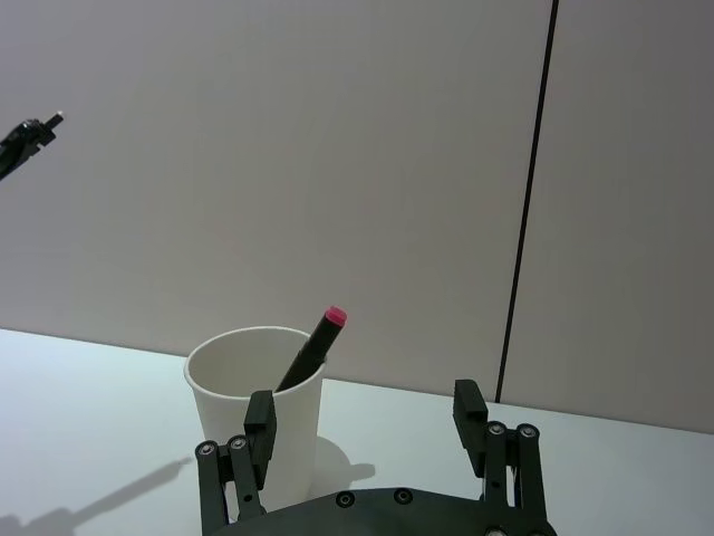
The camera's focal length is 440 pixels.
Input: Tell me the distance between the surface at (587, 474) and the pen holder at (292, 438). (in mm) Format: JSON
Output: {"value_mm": 235}
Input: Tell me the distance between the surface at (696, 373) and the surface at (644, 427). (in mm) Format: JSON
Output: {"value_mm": 63}
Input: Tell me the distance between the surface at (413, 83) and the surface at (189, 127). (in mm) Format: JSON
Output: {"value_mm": 202}
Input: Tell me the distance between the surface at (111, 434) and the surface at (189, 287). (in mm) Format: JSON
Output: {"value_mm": 154}
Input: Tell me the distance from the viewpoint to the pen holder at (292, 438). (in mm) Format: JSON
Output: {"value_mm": 264}
